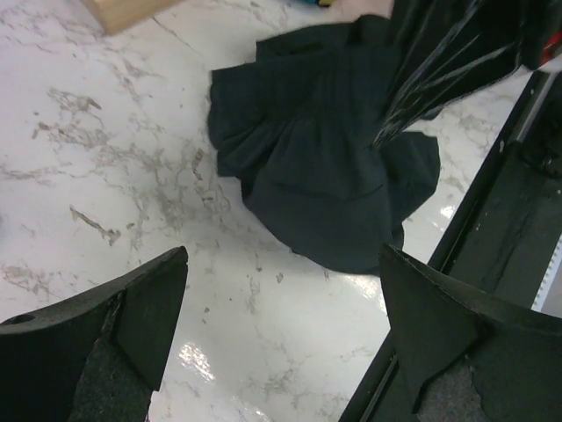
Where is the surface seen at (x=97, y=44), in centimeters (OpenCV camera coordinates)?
(-23.0, -20.6, 41.6)

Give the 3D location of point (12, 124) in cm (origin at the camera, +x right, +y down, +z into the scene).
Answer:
(-30.3, -9.8, 37.7)

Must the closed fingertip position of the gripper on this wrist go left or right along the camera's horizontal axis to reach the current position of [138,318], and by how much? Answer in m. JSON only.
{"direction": "left", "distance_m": 0.042}

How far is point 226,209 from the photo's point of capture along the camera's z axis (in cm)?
39.5

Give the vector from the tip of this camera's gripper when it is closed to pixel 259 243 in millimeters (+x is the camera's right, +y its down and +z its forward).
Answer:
(-29, 16, 244)

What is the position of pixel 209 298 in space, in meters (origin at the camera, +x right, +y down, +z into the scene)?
(-0.082, 0.092, 0.369)

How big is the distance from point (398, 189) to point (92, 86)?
1.251ft

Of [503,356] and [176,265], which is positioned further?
[176,265]

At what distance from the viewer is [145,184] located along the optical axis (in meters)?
0.39

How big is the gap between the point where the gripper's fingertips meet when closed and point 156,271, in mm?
54

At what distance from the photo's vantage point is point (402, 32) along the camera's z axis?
0.515 ft

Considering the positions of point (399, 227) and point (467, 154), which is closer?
point (399, 227)

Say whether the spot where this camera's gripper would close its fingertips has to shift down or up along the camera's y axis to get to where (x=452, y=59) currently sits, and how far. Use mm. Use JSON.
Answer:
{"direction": "up", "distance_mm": 92}

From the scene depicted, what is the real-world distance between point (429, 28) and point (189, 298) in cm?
32.3

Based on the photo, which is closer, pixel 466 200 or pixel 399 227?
pixel 399 227

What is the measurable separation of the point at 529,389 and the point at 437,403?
0.127 feet

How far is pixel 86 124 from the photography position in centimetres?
39.1

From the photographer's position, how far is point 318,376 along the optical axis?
1.215 ft

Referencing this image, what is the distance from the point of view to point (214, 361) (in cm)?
35.6

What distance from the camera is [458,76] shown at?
0.17m

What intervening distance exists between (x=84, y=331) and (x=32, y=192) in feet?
1.22

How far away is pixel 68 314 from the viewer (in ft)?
0.26

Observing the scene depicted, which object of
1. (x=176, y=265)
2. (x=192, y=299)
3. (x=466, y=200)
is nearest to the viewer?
(x=176, y=265)

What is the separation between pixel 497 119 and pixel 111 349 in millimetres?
568

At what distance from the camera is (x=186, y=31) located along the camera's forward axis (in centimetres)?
44.2

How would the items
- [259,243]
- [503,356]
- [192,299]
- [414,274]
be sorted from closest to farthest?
[503,356]
[414,274]
[192,299]
[259,243]

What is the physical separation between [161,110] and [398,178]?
29.2cm
